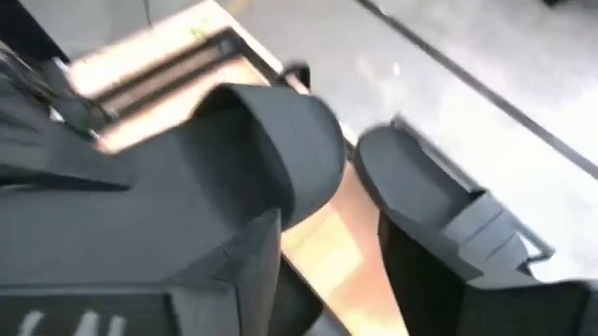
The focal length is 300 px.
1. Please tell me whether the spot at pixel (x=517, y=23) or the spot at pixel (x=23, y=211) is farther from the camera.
The spot at pixel (x=517, y=23).
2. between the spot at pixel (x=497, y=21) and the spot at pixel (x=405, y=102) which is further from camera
The spot at pixel (x=497, y=21).
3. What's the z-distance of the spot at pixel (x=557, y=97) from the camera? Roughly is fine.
1.8 m.
